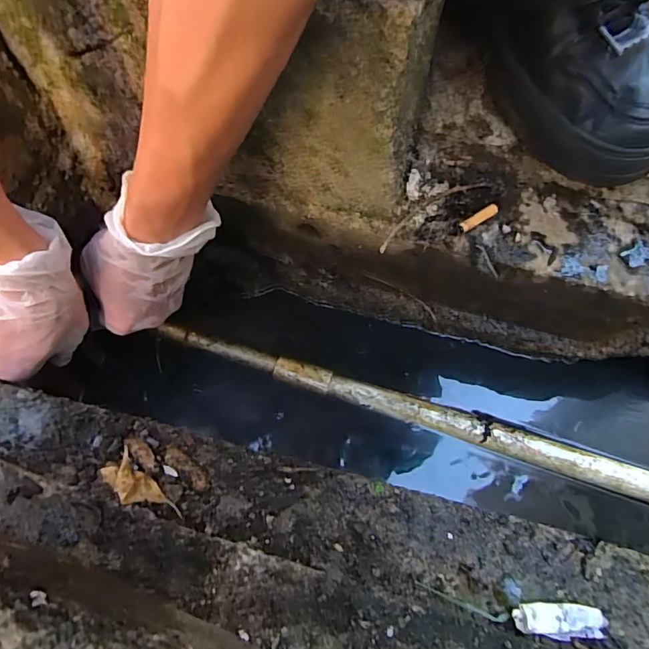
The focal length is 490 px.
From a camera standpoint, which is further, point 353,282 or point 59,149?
point 353,282

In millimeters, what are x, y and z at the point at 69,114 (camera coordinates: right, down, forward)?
(-182, -151, 358)

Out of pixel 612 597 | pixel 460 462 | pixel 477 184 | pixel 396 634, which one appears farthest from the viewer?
pixel 460 462

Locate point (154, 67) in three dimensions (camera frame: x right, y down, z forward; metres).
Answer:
(-0.070, -0.106, 0.206)

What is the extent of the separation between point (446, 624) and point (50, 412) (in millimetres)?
260

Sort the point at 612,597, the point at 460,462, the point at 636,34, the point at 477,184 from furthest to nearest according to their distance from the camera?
the point at 460,462 → the point at 477,184 → the point at 636,34 → the point at 612,597

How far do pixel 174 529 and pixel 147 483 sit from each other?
1.36 inches

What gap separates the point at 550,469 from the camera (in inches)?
15.92

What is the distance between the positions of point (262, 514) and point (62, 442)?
131mm

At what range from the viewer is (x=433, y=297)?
16.81 inches

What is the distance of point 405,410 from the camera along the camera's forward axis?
16.93 inches

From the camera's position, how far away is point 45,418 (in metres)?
0.307

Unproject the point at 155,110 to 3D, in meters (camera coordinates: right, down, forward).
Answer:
(-0.075, -0.095, 0.222)

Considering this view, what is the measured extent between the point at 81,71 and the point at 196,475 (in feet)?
0.863

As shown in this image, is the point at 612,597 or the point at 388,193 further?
the point at 388,193

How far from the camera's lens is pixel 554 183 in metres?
0.368

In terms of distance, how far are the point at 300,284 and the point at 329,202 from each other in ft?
0.399

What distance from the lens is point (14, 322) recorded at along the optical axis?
0.297 metres

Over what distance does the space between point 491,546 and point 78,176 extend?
0.398m

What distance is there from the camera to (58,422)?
30.4cm

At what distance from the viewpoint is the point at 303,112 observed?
0.289 m

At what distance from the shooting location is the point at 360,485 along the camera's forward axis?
0.946ft

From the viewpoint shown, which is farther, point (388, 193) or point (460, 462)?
point (460, 462)
